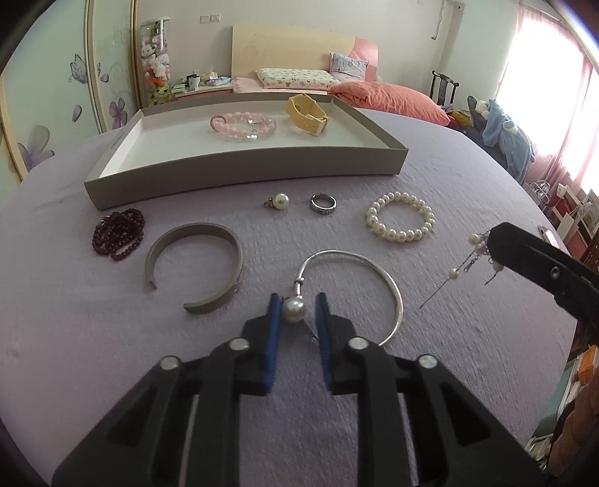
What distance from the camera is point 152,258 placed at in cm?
13.1

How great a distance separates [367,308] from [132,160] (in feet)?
0.951

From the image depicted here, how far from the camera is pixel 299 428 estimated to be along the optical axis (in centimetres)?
8.6

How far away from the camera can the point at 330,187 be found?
207 millimetres

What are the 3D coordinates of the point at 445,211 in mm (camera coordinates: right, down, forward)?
(162, -37, 214)

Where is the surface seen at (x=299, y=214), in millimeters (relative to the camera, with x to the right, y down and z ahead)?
(1, -23, 179)

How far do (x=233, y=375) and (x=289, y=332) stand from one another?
0.061 meters

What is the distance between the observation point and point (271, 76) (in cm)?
142.3

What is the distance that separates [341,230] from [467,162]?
37.6 centimetres

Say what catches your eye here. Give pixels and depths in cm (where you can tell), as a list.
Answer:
- dangling pearl-and-chain earrings [473, 259]
- lilac bedspread [468, 187]: 26.9 cm
- round white pearl pendant [294, 310]: 11.7 cm
- grey tray [243, 176]: 18.9 cm
- thin silver bangle [359, 292]

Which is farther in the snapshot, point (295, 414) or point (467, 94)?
point (467, 94)

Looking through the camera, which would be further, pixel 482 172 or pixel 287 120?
pixel 482 172

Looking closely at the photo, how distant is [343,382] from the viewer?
6.5 cm

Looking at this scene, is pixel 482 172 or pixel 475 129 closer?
pixel 482 172

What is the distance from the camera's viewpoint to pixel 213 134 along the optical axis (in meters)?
0.252

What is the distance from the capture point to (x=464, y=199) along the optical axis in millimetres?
242

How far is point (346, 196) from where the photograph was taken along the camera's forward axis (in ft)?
0.663

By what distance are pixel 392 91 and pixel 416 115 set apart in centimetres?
20.4
